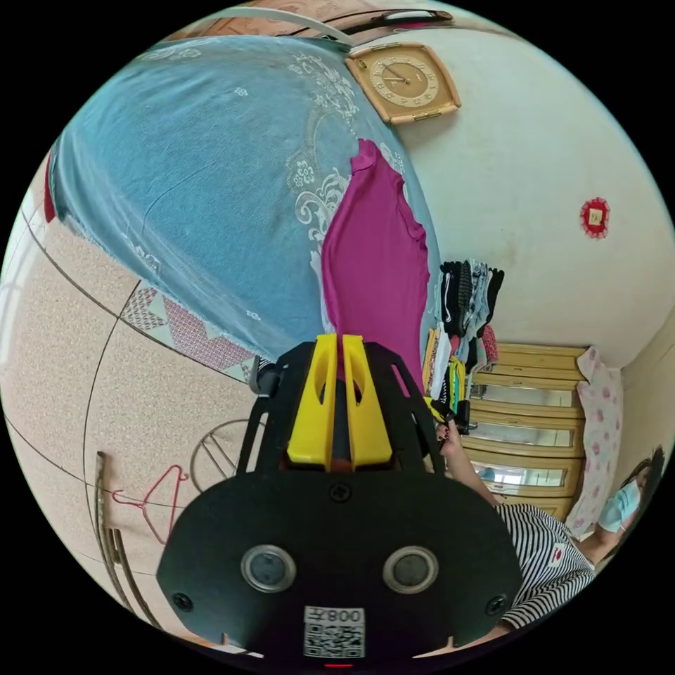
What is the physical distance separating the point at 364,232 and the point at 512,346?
7.956 ft

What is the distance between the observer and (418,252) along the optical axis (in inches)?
30.33

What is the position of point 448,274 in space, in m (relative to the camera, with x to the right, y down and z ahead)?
(0.740, -0.472, 1.178)

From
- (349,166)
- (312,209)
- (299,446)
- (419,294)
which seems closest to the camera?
(299,446)

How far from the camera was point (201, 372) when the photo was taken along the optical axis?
2.514 ft

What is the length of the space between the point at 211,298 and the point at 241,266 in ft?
0.366

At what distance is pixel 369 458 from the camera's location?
0.061 metres

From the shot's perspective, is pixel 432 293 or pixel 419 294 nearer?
pixel 419 294

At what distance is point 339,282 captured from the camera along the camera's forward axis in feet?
1.233

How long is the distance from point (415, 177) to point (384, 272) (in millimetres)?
767

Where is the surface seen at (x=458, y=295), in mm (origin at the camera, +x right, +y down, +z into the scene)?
(735, -300, 1076)

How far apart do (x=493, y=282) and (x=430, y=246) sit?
19.20 inches

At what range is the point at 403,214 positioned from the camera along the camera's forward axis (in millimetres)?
634

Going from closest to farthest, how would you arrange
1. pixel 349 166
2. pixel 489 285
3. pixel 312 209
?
pixel 312 209 → pixel 349 166 → pixel 489 285

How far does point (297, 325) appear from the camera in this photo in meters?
0.331

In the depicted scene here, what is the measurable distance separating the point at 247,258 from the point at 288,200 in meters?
0.120

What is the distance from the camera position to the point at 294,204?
263 mm

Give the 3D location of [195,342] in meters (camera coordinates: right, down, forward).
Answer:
(-0.629, -0.009, 0.726)

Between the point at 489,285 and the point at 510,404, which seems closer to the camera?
the point at 489,285

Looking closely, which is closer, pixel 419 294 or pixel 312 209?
pixel 312 209

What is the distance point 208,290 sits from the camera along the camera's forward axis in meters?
0.261

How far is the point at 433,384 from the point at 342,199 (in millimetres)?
921

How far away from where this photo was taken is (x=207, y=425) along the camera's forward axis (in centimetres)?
79.9
